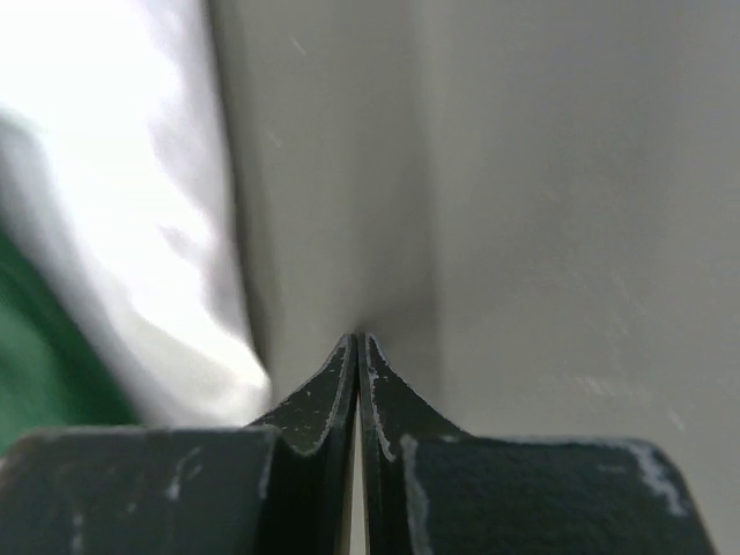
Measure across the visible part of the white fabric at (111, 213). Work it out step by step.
Actual span ≈ 6.2 cm
Opposite edges: (9, 232), (229, 193)
Span in pixels = √((229 − 9)² + (232 − 193)²) = 223 px
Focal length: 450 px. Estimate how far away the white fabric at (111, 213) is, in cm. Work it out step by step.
Distance = focal length × actual span / span in pixels = 450 × 6.2 / 223 = 12.5 cm
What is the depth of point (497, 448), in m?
0.033
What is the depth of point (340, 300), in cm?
14.8
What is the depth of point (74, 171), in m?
0.124
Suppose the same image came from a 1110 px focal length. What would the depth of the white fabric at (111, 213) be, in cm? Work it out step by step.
Distance = focal length × actual span / span in pixels = 1110 × 6.2 / 223 = 30.9 cm
